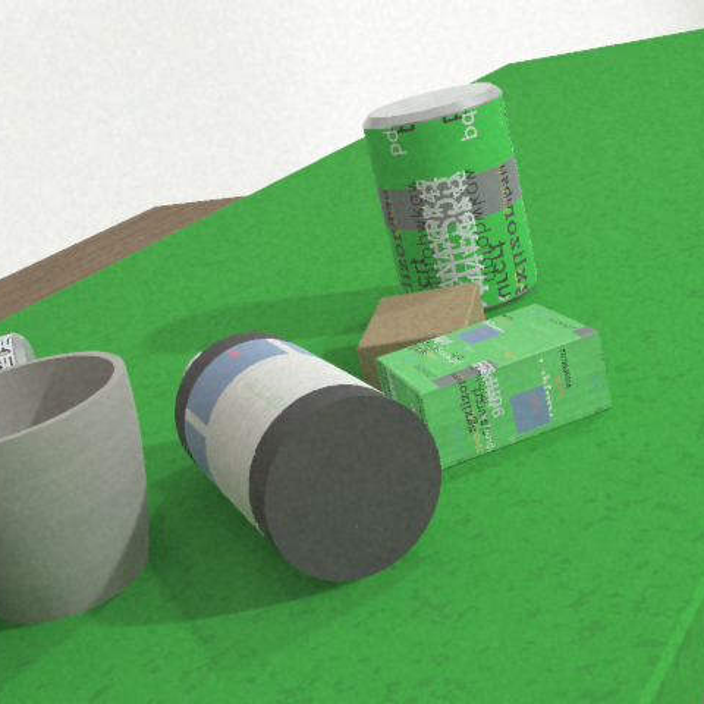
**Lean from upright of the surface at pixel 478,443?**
0°

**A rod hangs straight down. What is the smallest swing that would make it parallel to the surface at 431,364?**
90°

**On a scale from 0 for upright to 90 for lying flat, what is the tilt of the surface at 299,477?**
0°

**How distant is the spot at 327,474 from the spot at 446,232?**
0.243 m

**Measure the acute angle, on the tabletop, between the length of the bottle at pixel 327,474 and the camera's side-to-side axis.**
65°

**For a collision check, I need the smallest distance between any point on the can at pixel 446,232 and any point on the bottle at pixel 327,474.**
0.131 m

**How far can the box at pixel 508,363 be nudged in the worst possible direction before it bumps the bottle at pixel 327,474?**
0.018 m

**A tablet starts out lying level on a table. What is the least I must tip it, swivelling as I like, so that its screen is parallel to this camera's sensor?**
71°

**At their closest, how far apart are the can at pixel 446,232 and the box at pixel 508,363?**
0.097 m

